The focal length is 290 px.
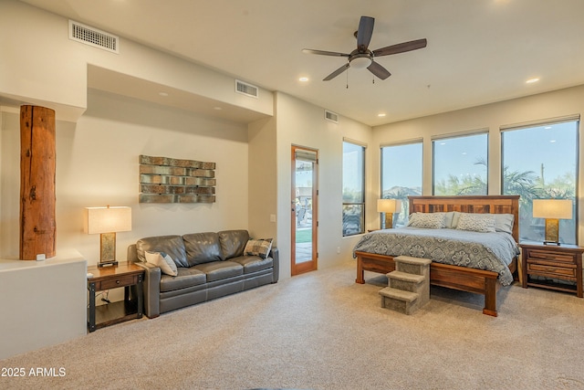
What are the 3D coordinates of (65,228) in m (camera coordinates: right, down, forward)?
(-2.81, 0.42, 3.61)

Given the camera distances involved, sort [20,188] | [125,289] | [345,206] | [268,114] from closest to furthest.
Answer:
1. [20,188]
2. [125,289]
3. [268,114]
4. [345,206]

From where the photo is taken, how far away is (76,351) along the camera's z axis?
8.87 ft

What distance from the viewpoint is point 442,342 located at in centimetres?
288

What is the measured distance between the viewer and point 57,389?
217cm

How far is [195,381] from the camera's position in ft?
7.44

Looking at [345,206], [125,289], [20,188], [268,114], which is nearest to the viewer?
[20,188]

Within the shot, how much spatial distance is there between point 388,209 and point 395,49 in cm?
399

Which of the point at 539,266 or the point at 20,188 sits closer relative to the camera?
the point at 20,188

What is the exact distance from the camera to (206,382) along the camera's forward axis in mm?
2260

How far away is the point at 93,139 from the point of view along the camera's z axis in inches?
151

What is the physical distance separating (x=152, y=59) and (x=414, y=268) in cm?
439

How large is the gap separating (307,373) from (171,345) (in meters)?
1.36

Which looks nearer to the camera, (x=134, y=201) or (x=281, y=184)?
(x=134, y=201)

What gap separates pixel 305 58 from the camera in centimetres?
387

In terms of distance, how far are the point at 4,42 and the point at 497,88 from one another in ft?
21.3

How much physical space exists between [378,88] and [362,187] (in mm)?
2883

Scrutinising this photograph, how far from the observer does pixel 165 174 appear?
175 inches

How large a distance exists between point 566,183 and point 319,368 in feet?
17.3

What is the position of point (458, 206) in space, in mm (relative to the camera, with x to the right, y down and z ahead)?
(3334, 237, 5824)

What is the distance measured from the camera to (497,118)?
5.54 metres

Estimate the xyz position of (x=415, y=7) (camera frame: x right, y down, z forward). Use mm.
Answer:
(1198, -1812, 2818)
